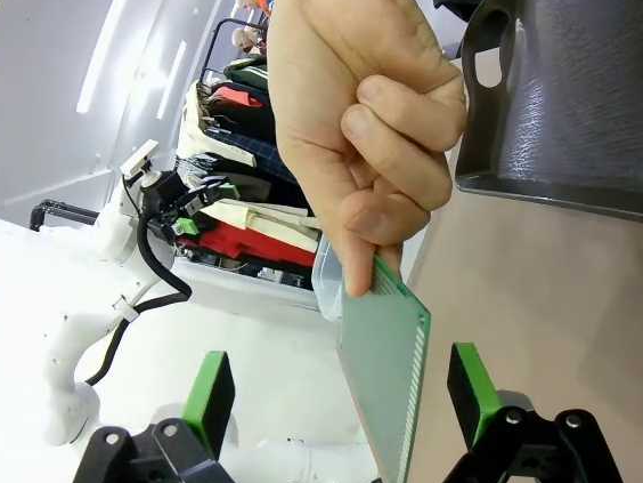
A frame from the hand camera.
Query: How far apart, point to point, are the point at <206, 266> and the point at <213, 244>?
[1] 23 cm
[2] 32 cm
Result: 2
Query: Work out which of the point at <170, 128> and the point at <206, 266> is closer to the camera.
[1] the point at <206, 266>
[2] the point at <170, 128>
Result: 1
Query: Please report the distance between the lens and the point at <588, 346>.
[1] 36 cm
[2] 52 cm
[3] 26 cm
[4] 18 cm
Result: 3
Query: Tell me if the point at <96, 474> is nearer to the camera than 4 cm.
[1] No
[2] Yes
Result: 1
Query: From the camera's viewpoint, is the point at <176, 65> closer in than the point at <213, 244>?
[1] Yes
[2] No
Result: 2
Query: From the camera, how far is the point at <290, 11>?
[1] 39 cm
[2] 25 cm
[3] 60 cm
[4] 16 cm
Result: 4
